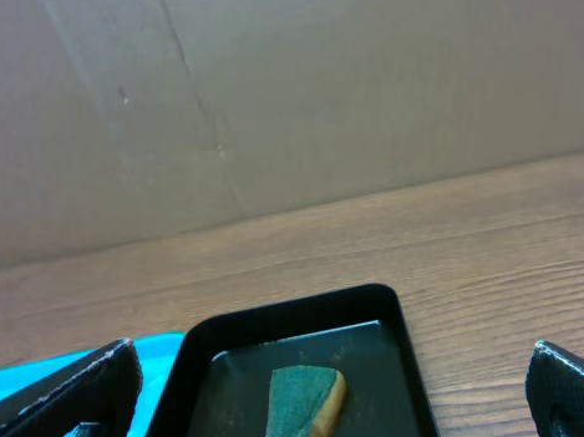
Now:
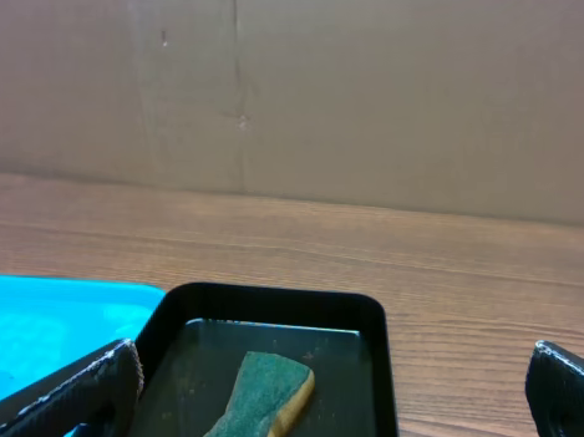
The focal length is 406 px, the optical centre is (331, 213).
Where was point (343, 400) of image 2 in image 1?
[377, 391]
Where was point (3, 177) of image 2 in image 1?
[18, 270]
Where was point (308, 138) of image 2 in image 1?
[287, 148]
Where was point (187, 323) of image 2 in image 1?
[213, 359]
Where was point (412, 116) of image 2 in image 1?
[380, 95]
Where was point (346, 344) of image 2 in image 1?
[370, 335]
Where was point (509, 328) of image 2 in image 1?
[529, 274]
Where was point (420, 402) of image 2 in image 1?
[454, 373]
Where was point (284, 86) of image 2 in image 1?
[248, 105]
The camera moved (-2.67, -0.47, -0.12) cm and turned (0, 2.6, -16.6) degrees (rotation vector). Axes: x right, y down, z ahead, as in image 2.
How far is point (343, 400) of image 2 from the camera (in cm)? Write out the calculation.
In image 1: (377, 391)
Lens distortion: small
Corrected for the turn = (377, 391) rotated by (0, -2.6, 16.6) degrees = (306, 394)
Disparity in x = 306 - 343 = -37 px
Pixels from centre = 306 - 331 = -25 px
Depth = (focal length * move right - pixels from centre * move ahead) / disparity = (406 * (-2.67) - (-25) * (-0.12)) / (-37) = (-1084.02 - 3) / (-37) = -1087.02 / (-37) = 29.4 cm
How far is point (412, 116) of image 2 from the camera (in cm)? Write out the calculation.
In image 1: (380, 95)
Lens distortion: small
Corrected for the turn = (380, 95) rotated by (0, -2.6, 16.6) degrees = (393, 112)
Disparity in x = 393 - 412 = -19 px
Pixels from centre = 393 - 331 = 62 px
Depth = (focal length * move right - pixels from centre * move ahead) / disparity = (406 * (-2.67) - 62 * (-0.12)) / (-19) = (-1084.02 - (-7.44)) / (-19) = -1076.58 / (-19) = 56.7 cm
